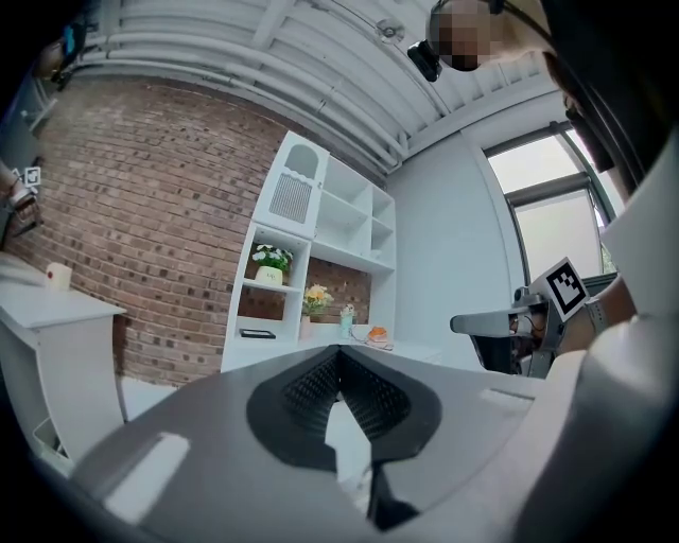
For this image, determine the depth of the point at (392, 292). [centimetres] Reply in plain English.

From the viewpoint of this photo, the point at (392, 292) is 114.7 cm away.

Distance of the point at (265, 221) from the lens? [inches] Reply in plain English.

The distance between the lens and the point at (265, 221) is 25.5 in.

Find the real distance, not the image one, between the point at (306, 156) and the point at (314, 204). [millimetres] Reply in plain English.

Going straight from the point at (306, 156) to the point at (314, 204) covers 344 mm.

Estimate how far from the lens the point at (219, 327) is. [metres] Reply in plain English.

From the lens, the point at (219, 327) is about 0.724 m away.

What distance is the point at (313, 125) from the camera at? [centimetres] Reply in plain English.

The estimated depth of the point at (313, 125) from the camera is 128.5 cm.

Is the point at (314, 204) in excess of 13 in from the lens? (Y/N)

Y

